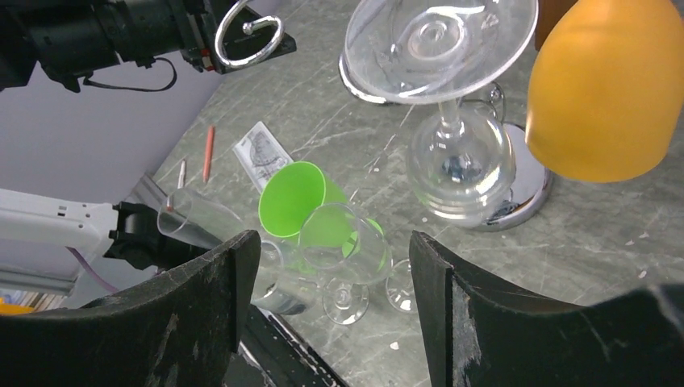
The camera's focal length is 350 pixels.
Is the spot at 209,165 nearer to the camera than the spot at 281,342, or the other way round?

That's the spot at 281,342.

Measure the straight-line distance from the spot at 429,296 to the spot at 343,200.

Around 27.6 cm, point to point.

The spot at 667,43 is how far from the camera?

Somewhere near 16.4 cm.

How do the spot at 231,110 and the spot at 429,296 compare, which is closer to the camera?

Closer: the spot at 429,296

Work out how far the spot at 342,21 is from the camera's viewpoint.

It's 70.8 cm away.

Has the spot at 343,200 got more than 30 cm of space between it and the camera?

yes

